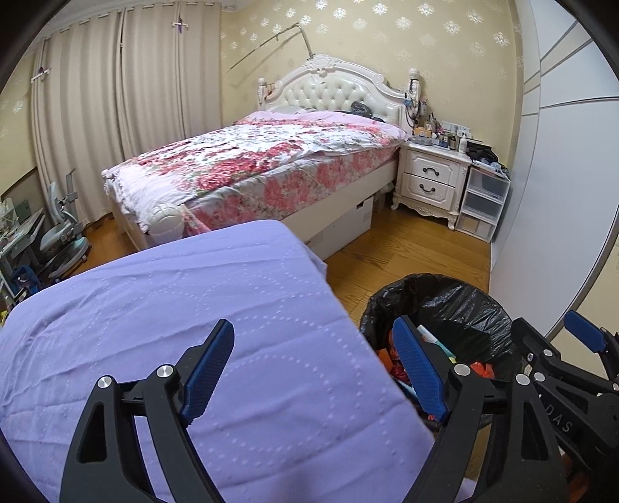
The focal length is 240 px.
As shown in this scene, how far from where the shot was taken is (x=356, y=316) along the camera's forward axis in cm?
101.0

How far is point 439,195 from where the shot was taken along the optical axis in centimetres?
148.9

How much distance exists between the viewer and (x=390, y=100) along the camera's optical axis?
5.306 ft

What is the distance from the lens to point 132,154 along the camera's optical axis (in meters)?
1.861

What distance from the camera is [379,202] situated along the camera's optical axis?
5.554ft

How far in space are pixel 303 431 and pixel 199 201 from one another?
576mm

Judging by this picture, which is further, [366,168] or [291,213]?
[366,168]

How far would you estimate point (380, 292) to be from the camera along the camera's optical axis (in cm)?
35.4

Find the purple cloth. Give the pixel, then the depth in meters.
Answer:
(174, 309), 0.236 meters

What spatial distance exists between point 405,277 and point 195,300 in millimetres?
315

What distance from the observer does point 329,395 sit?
16.5 cm

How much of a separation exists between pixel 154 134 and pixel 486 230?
338.1cm

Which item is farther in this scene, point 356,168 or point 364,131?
point 364,131

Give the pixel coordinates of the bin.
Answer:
(457, 305)

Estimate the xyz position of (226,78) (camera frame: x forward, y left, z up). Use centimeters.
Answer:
(234.9, 117.0, 245.3)

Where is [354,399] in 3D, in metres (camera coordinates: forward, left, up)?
(0.160, -0.033, -0.109)

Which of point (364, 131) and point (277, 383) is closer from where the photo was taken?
point (277, 383)

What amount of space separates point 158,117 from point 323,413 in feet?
10.007

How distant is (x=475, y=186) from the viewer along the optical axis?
1.338 metres
